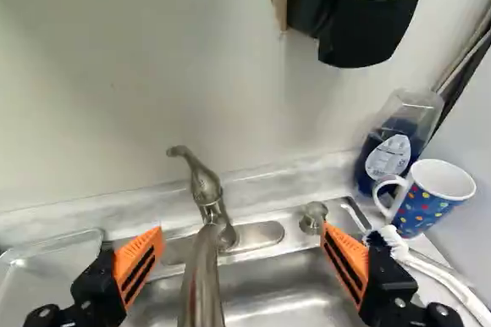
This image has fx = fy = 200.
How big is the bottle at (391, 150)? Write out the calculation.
Physical size: about 21.0 cm
Opposite edges: (368, 195), (422, 92)
Apparent size = sqrt((422 - 368)^2 + (195 - 92)^2) = 116 px
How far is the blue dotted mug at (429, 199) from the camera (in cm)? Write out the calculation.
Physical size: about 9.0 cm
Opposite edges: (409, 172), (442, 217)
Apparent size = sqrt((442 - 409)^2 + (217 - 172)^2) = 56 px
Depth = focal length * physical size / apparent size = 200 * 9.0 / 56 = 32.1 cm
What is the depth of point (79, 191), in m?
0.408
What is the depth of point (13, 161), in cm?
33.2
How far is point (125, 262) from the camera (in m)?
0.129
